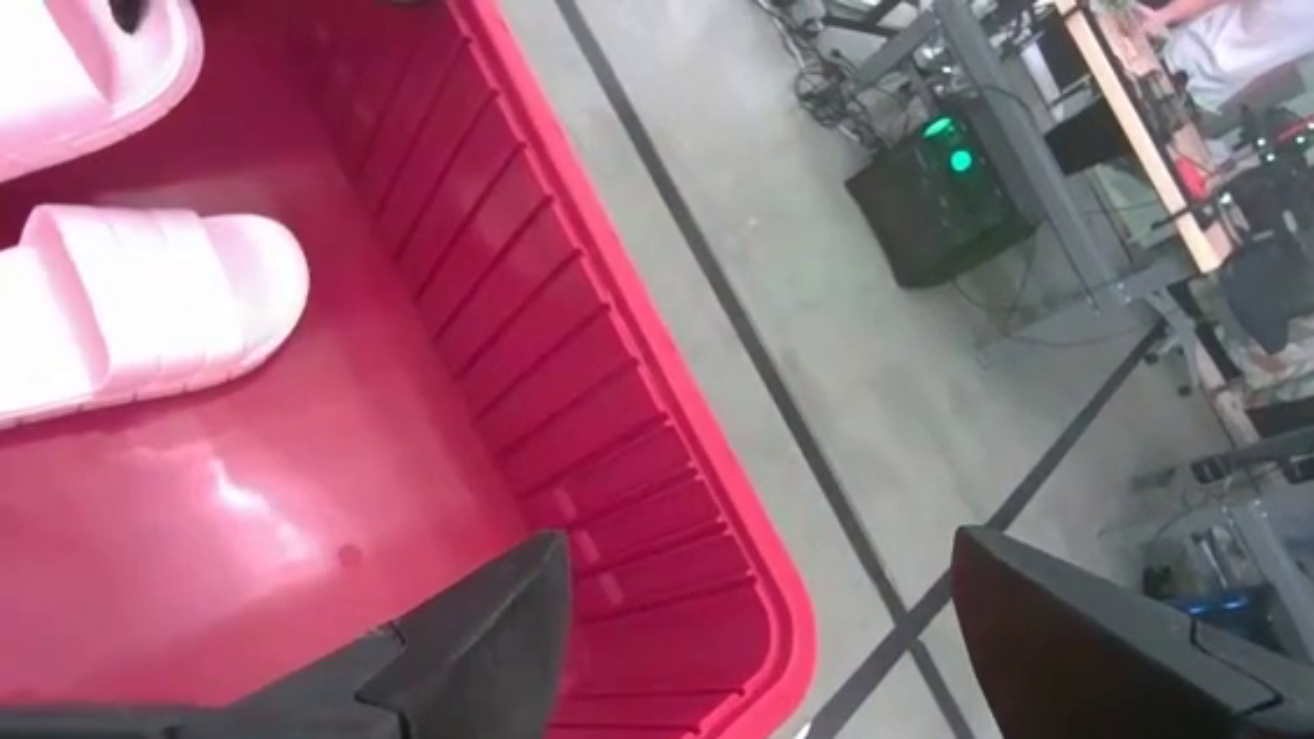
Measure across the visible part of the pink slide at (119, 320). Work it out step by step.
Actual span ≈ 10.1 cm
Edges: (96, 207), (135, 399)
Span in the image = √((135 − 96)² + (399 − 207)²) = 196 px
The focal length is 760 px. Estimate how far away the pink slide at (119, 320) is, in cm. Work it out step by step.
Depth = focal length × actual span / span in the image = 760 × 10.1 / 196 = 39.2 cm
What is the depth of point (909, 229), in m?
2.69
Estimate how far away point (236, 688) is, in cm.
40.9
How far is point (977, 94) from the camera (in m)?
2.53
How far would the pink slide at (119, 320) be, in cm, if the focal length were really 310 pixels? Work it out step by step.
Depth = focal length × actual span / span in the image = 310 × 10.1 / 196 = 16.0 cm
